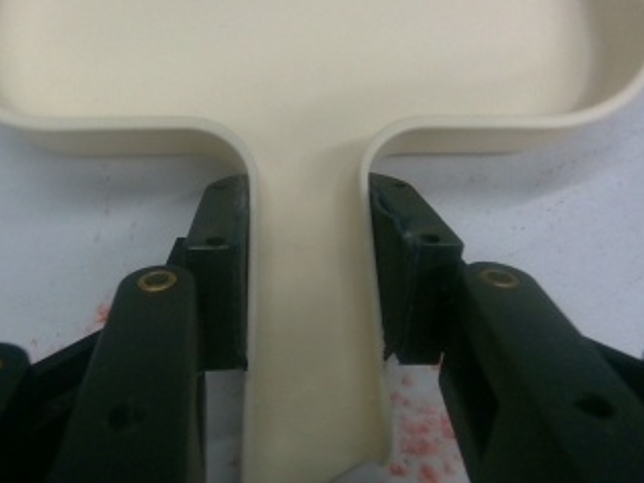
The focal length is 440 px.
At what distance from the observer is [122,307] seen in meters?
0.061

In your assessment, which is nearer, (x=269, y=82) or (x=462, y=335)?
(x=462, y=335)

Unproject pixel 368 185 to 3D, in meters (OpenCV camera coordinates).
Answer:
(0.010, -0.012, 0.095)

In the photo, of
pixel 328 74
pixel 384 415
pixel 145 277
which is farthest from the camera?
pixel 328 74

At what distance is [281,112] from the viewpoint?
0.108 meters

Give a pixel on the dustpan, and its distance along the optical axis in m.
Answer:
[299, 90], 0.110 m

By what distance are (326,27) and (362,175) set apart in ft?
0.159

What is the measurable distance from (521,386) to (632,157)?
0.101 m

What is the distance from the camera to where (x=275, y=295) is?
9.7cm

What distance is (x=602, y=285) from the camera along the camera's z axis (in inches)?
4.52

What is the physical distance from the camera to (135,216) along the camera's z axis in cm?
10.8

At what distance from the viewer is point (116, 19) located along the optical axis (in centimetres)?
11.0

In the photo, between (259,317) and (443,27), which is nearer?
(259,317)

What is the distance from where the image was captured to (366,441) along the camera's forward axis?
0.092 metres

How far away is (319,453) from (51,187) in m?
0.091

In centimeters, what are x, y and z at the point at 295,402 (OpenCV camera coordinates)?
(-0.6, 3.4, 9.2)

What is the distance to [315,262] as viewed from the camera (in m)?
0.100

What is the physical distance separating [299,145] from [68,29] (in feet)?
0.221
